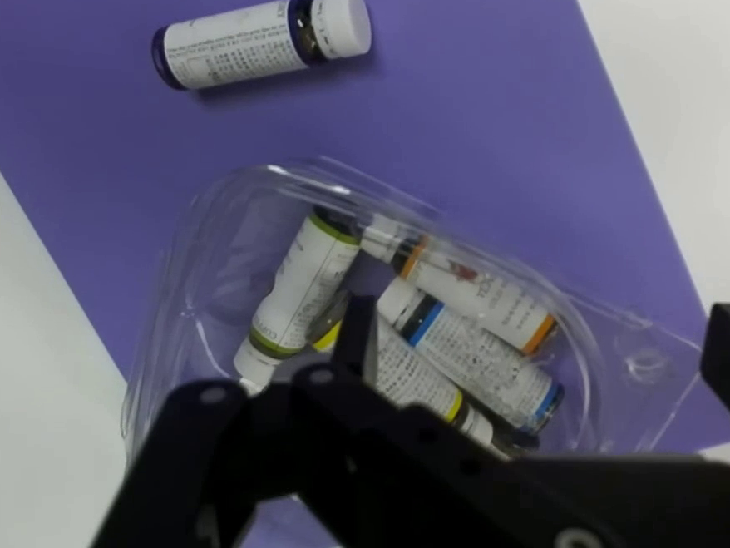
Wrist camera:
<question>Which half, bottom or top, does the plastic box at column 620, row 363 occupy after the frame is given a three-quarter turn anticlockwise?</question>
<answer>bottom</answer>
<question>In a mirror-image copy of this photo, is the vial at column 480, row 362 to the right or left of the bottle at column 283, row 35?</question>
<answer>left</answer>
<question>After rotating the photo 90 degrees clockwise, is the vial higher or lower than the bottle at column 283, row 35?</question>
<answer>lower</answer>
